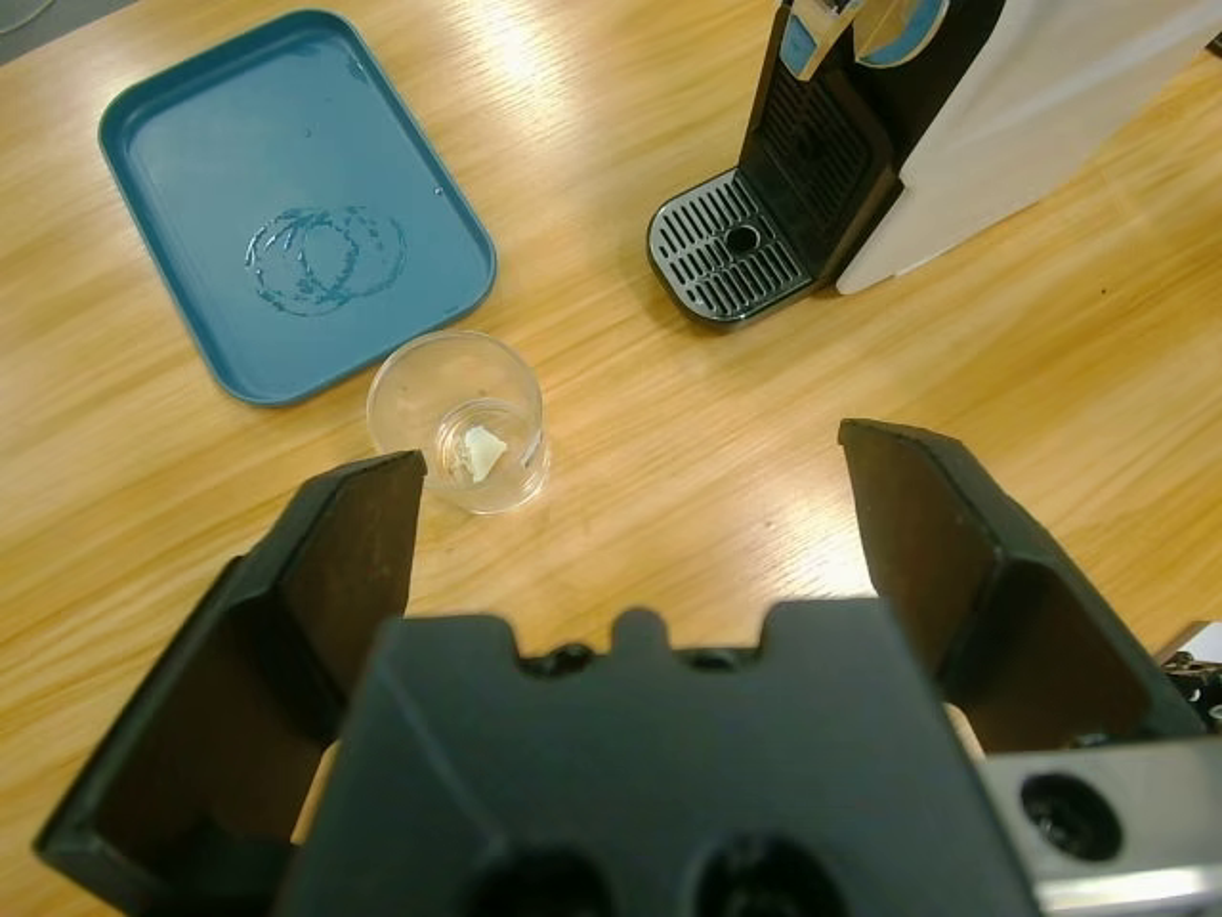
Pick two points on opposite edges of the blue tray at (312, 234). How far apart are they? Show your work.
Real size ≈ 17.2 cm
Edge pixels: (160, 270), (425, 138)
Size in pixels = √((425 − 160)² + (270 − 138)²) = 296 px
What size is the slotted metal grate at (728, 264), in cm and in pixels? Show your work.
Real size ≈ 8.2 cm
Edge pixels: (681, 195), (760, 310)
Size in pixels = √((760 − 681)² + (310 − 195)²) = 140 px
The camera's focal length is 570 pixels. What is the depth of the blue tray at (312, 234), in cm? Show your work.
Depth = focal length × real size ÷ size in pixels = 570 × 17.2 ÷ 296 = 33.1 cm
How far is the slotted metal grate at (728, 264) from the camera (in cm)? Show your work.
Depth = focal length × real size ÷ size in pixels = 570 × 8.2 ÷ 140 = 33.4 cm
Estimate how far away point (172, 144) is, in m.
0.340
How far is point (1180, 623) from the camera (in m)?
0.325
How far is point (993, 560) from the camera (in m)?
0.075
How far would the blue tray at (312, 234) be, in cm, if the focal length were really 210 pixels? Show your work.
Depth = focal length × real size ÷ size in pixels = 210 × 17.2 ÷ 296 = 12.2 cm
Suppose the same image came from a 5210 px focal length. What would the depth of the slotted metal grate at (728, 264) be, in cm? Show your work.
Depth = focal length × real size ÷ size in pixels = 5210 × 8.2 ÷ 140 = 305.2 cm
